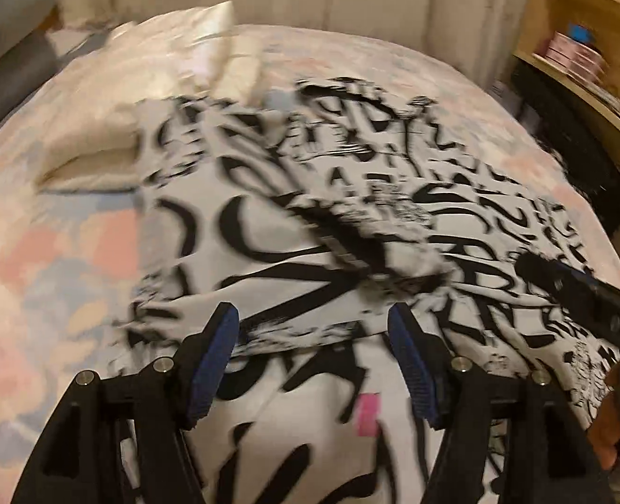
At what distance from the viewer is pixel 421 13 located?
103.1cm

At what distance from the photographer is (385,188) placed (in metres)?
0.395

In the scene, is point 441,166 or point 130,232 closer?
point 130,232

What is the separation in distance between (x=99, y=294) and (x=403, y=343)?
0.262 m

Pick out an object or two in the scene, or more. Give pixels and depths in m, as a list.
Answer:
- crumpled cream satin cloth (147, 85): 0.254 m
- small pink tag (367, 414): 0.202 m

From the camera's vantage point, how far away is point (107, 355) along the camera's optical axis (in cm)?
19.2

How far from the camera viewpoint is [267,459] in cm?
16.9

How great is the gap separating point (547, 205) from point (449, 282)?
0.437 metres

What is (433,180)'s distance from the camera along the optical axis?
43.2 cm

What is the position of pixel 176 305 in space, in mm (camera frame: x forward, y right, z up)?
(202, -101, -41)

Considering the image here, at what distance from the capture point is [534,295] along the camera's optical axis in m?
0.310

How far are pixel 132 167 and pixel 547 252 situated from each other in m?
0.637

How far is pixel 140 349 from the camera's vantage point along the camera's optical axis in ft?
0.659

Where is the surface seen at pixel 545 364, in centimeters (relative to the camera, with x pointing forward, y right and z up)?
(24.3, 27.8, -14.1)

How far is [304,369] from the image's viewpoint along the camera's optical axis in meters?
0.220

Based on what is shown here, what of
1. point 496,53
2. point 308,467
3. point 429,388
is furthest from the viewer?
point 496,53

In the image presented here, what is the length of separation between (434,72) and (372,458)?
124.3cm

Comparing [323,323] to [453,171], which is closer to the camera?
[323,323]
